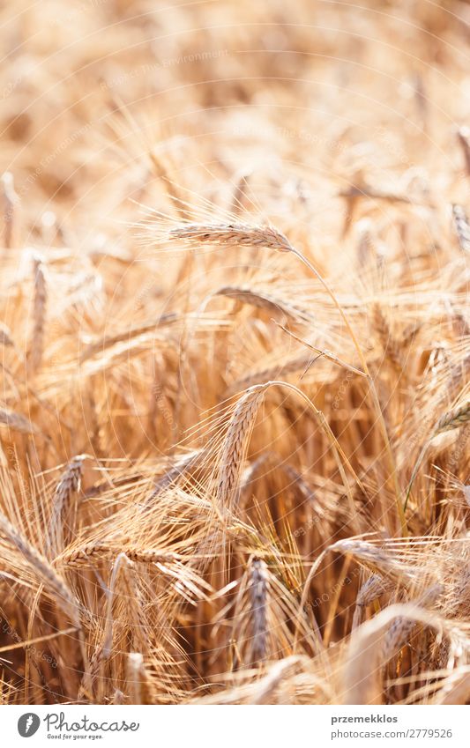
required jaw opening for the dry wheat straw at 236,447 (metres) ... 0.014
depth to the bent wheat stalk at 284,244 (metres) ... 0.485
